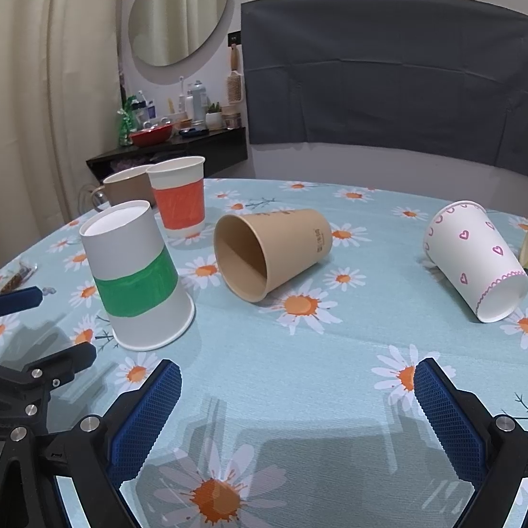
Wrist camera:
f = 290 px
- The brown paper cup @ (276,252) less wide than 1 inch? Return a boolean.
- false
